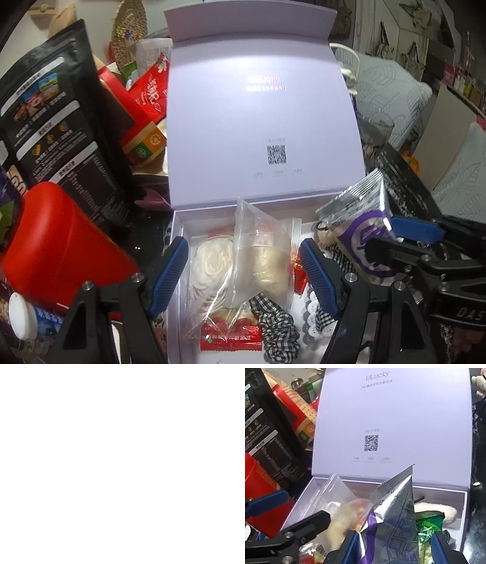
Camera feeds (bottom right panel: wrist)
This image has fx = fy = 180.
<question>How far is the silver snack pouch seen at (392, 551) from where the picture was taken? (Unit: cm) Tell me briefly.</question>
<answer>Estimated at 10 centimeters.</answer>
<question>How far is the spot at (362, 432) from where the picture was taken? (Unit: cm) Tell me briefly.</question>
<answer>Estimated at 22 centimeters.</answer>
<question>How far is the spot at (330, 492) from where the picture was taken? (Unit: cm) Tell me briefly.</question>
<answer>Estimated at 21 centimeters.</answer>
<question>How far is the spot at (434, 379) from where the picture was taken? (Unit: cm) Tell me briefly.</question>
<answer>Estimated at 17 centimeters.</answer>
